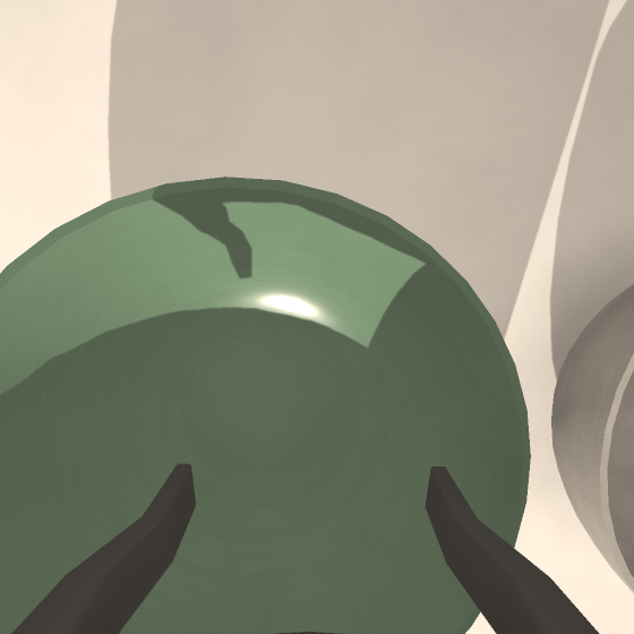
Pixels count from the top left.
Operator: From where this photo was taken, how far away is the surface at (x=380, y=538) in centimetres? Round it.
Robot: 16 cm
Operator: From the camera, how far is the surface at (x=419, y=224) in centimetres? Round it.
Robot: 18 cm
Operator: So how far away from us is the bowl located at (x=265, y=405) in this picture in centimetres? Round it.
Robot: 18 cm
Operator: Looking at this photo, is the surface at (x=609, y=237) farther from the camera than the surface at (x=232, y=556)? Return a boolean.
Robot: true
